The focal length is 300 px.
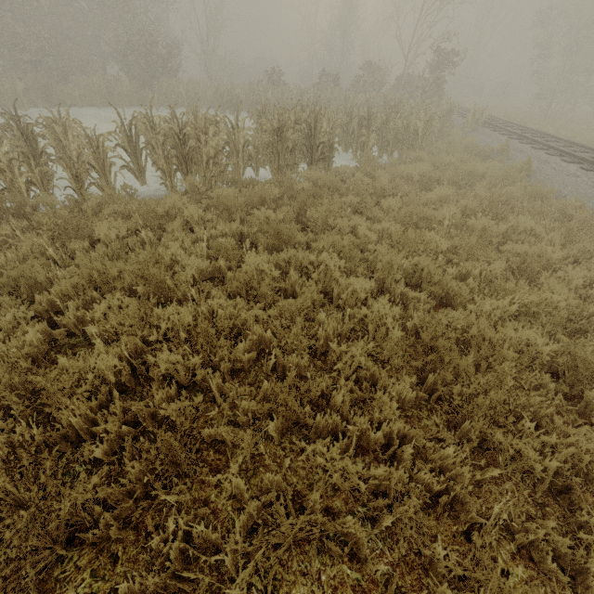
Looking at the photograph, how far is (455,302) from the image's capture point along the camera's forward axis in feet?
15.1

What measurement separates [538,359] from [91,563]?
4.76 meters

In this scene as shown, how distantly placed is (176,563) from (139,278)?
10.9 ft

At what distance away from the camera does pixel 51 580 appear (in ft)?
6.82

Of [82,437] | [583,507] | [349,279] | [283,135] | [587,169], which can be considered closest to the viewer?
[583,507]

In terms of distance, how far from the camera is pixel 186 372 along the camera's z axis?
3354 mm

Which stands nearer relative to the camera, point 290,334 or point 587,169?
point 290,334

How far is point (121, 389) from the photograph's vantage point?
129 inches

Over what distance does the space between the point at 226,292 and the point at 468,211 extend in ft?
19.4

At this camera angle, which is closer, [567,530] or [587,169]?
[567,530]

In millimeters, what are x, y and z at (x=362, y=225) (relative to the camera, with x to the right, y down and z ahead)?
(1349, -1482, 6121)

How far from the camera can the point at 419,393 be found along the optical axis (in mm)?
3270

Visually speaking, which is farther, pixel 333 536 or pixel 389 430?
pixel 389 430

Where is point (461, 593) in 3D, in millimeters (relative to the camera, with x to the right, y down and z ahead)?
(1029, 1852, 1854)

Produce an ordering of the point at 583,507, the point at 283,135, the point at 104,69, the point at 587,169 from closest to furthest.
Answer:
the point at 583,507 → the point at 283,135 → the point at 587,169 → the point at 104,69

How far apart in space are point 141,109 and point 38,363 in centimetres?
2339

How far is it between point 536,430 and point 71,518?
4.29m

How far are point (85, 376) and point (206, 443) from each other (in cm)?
144

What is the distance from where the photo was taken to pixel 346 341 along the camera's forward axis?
4016 millimetres

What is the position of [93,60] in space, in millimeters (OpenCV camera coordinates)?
(-15766, -18280, 22984)

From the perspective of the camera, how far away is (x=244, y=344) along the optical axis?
3.55 metres

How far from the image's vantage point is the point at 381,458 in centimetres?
282

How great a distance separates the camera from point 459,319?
13.0 feet
